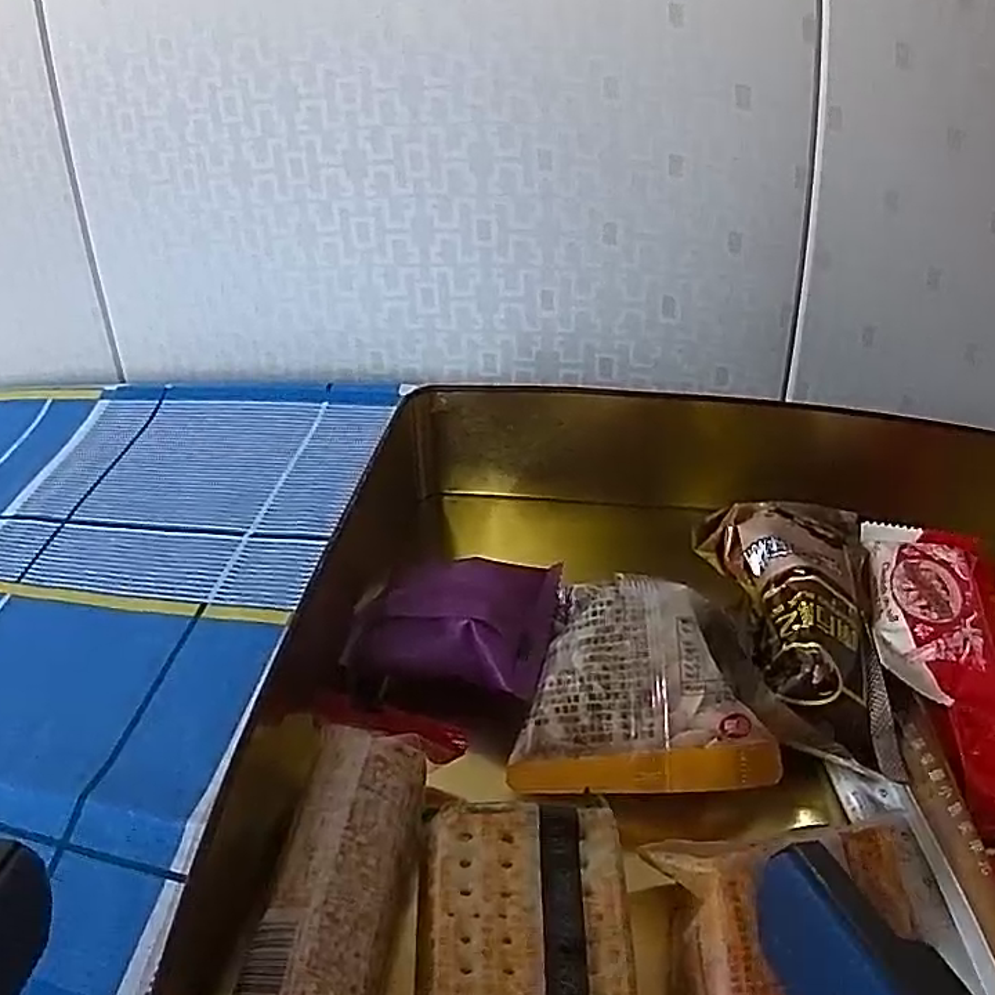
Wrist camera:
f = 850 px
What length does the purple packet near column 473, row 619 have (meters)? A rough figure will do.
0.06 m

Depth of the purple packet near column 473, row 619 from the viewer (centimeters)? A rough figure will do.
25 cm

